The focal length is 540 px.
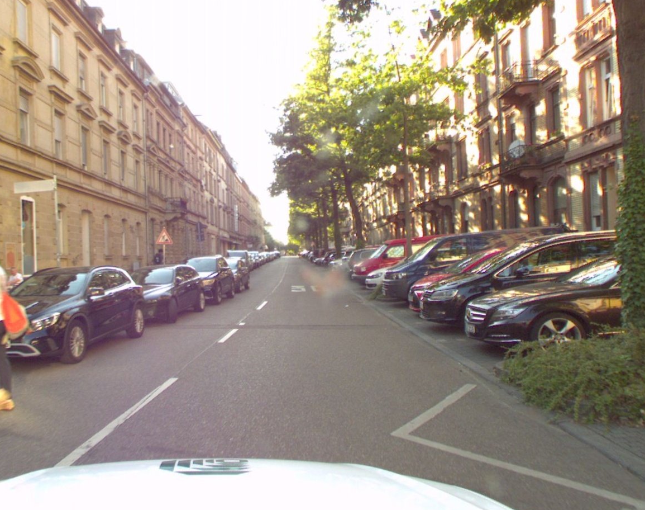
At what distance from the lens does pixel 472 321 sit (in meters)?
8.93

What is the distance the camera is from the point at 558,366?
20.0 ft

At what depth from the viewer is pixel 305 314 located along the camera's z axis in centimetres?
1464

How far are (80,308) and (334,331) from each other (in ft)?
17.3

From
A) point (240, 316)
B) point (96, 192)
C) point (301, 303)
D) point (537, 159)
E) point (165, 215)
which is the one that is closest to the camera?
point (240, 316)

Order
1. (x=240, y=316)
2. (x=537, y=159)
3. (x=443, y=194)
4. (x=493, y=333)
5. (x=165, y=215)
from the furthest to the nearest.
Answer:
(x=443, y=194), (x=165, y=215), (x=537, y=159), (x=240, y=316), (x=493, y=333)

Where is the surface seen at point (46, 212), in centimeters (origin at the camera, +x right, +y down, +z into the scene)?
(-1055, -162, 1892)

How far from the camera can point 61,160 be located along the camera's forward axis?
2013 centimetres

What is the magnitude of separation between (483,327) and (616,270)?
2274 mm

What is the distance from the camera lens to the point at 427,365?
315 inches

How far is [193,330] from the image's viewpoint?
1146cm

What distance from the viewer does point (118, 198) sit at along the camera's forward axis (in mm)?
27488

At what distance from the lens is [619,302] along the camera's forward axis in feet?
21.6

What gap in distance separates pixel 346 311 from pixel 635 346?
955cm

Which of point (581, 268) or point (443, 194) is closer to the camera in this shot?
point (581, 268)

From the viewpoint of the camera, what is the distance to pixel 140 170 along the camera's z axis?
106 ft

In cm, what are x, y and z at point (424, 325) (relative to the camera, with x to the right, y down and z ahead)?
(195, 144, 1206)

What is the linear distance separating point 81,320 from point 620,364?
6.93 metres

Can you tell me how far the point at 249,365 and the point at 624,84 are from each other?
17.8ft

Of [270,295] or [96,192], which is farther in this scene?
[96,192]

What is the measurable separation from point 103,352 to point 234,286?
12050 millimetres

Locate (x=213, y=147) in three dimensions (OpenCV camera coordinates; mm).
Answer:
(-13668, -13016, 65108)

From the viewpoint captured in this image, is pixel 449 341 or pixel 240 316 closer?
pixel 449 341
